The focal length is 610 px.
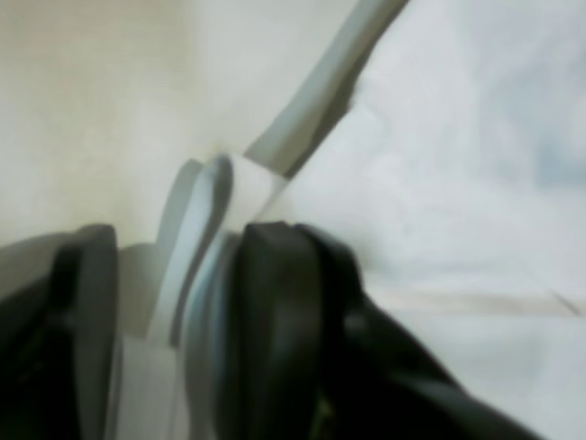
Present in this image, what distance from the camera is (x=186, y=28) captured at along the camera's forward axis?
0.131 m

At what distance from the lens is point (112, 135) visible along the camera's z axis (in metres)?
0.120

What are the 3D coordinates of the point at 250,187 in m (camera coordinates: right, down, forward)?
(-0.009, -0.006, 0.132)

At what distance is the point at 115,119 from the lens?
12.1 cm

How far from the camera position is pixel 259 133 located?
0.140 metres

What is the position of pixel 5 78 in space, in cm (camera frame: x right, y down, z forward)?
(-5.2, -2.5, 10.8)

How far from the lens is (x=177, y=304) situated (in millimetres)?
117

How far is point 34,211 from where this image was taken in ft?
0.362

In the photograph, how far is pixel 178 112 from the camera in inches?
5.08

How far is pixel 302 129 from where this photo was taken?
0.476 ft

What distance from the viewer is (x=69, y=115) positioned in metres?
0.115
